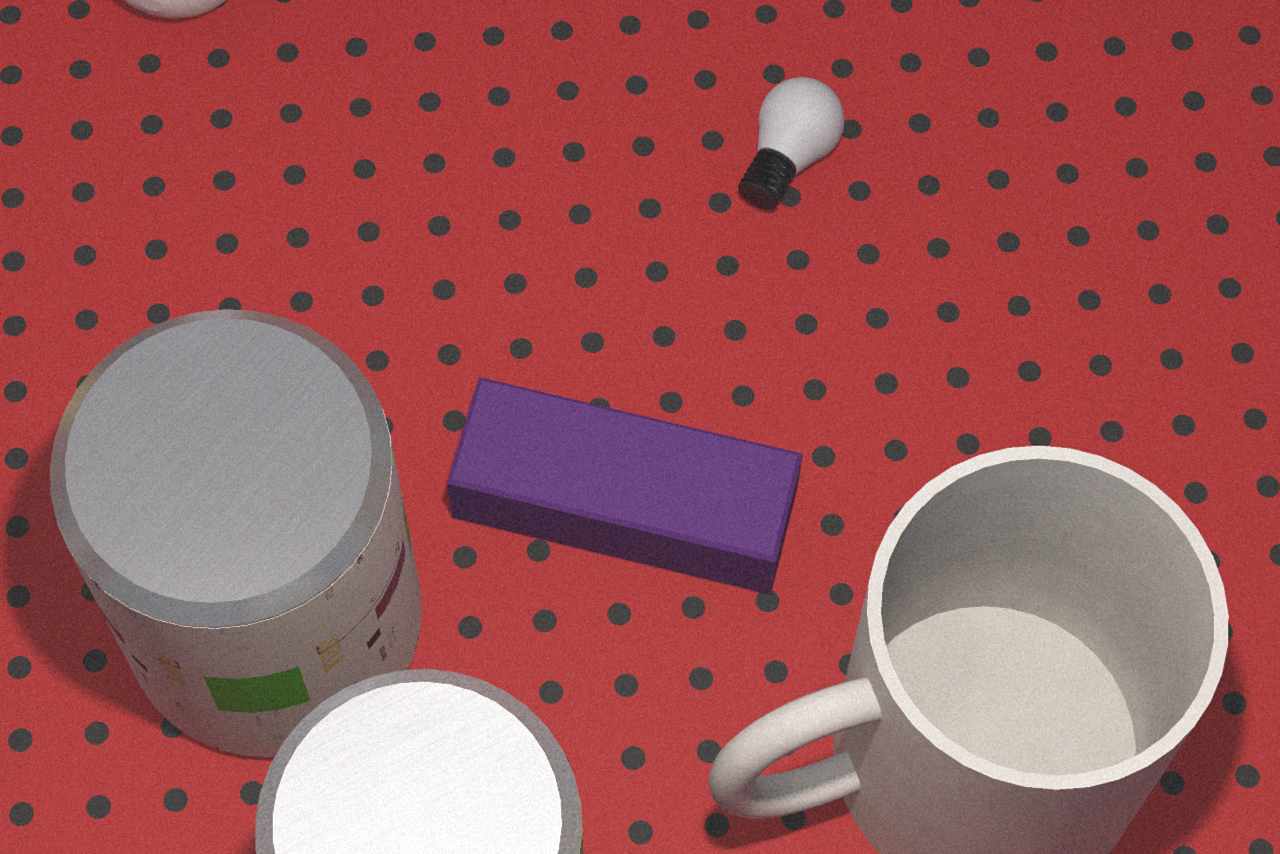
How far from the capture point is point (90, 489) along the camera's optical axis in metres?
0.611

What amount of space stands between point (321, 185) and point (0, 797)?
18.3 cm

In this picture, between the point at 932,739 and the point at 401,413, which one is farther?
the point at 401,413

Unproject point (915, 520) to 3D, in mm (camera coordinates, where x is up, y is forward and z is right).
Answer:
(-20, 622, 60)

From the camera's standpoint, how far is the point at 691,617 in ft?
2.351

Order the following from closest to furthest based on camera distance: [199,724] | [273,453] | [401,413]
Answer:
1. [273,453]
2. [199,724]
3. [401,413]

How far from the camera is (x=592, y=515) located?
699mm

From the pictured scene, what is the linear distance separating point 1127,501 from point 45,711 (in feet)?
0.893

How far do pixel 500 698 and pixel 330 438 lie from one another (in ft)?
0.240

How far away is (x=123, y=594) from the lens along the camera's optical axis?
60.5 cm

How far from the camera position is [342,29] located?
2.560 feet

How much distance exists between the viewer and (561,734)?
0.705 meters

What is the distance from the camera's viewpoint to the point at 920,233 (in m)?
0.758

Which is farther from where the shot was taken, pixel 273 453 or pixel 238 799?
pixel 238 799

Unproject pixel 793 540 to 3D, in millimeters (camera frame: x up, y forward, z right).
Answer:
(-29, 725, 39)

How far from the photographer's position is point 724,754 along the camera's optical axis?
0.627 meters

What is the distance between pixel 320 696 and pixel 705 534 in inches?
4.05
